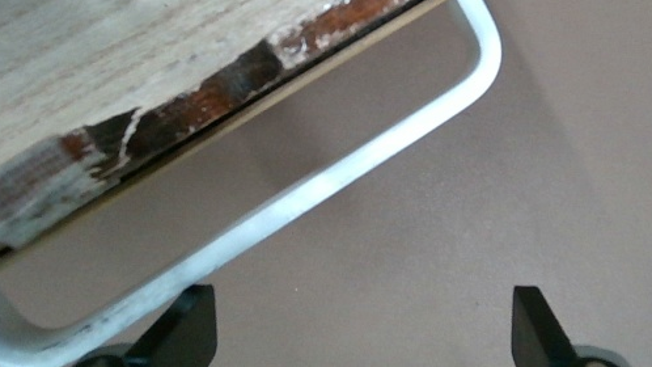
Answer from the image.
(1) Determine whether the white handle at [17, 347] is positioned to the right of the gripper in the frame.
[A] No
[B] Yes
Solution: [A] No
